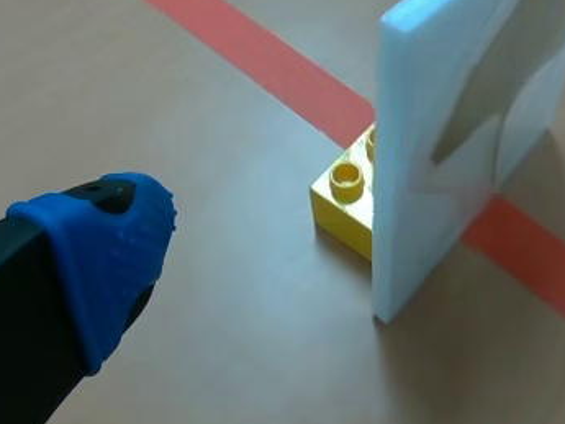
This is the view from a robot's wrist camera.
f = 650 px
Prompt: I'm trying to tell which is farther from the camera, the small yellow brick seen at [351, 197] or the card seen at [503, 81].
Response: small yellow brick

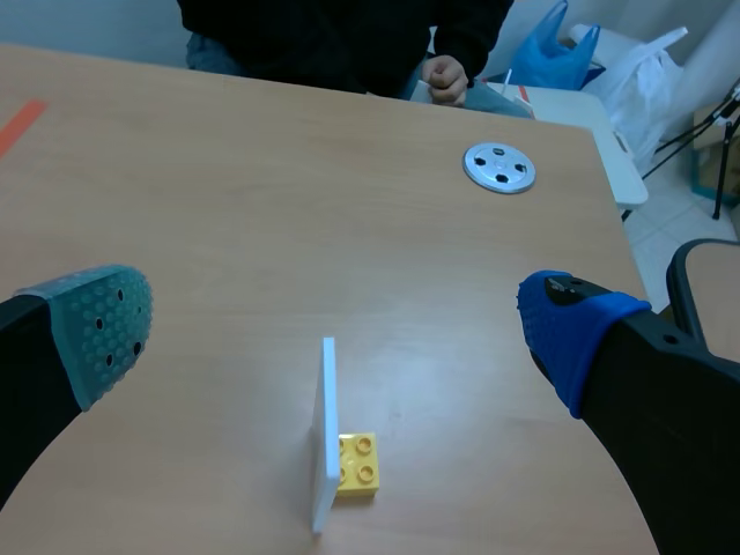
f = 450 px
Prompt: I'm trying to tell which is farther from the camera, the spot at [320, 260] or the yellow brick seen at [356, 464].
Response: spot at [320, 260]

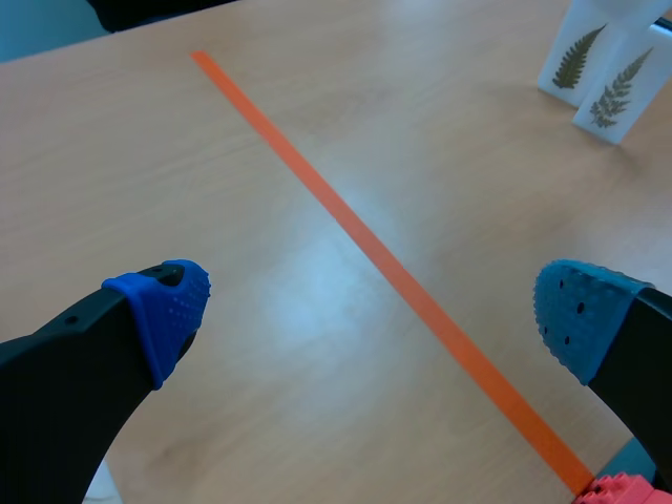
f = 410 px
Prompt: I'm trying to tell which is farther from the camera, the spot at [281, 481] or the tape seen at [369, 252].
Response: tape seen at [369, 252]

